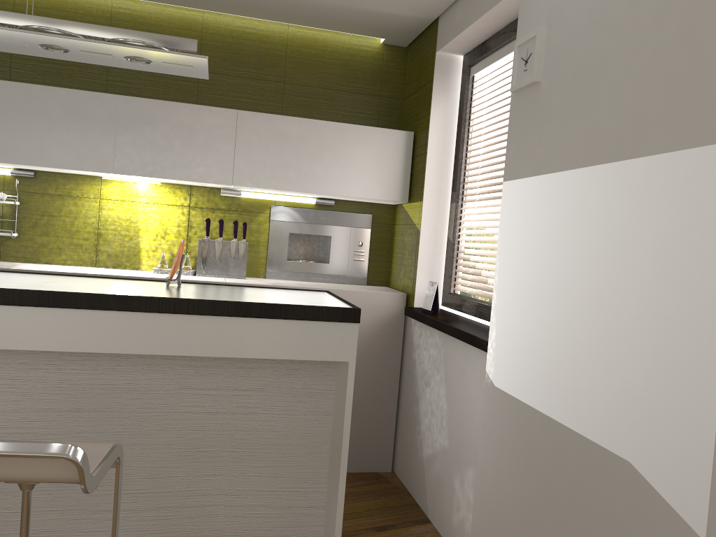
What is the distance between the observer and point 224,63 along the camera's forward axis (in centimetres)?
382

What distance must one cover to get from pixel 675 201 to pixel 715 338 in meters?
0.34

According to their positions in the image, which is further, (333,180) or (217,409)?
(333,180)

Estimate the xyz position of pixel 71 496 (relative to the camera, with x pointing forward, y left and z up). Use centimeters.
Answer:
(225, 104, -83)

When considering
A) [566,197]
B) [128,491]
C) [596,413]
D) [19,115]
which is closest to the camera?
[596,413]

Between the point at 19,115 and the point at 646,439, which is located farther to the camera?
the point at 19,115

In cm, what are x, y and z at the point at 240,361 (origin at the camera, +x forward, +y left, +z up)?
(236, 45, -35)

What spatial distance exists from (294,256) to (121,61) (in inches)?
72.2

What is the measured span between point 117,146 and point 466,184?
1.94m

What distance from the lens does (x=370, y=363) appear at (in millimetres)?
3672

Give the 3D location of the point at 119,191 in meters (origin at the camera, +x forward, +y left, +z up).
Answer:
(3.73, 1.43, 0.46)

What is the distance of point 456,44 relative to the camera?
11.0 feet

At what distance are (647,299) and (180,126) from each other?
2.73m

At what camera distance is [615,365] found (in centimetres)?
162

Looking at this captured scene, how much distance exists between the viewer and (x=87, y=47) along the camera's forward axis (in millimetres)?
2222

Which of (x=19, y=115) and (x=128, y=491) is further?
(x=19, y=115)

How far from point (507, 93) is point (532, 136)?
33.1 ft

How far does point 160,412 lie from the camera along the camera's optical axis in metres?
2.30

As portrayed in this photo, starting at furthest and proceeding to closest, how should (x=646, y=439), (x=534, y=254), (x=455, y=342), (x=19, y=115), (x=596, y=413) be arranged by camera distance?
(x=19, y=115) > (x=455, y=342) > (x=534, y=254) > (x=596, y=413) > (x=646, y=439)

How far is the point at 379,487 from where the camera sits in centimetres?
350

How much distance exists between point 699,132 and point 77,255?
3.37m

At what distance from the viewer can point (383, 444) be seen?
3.72 meters

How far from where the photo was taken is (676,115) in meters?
1.47
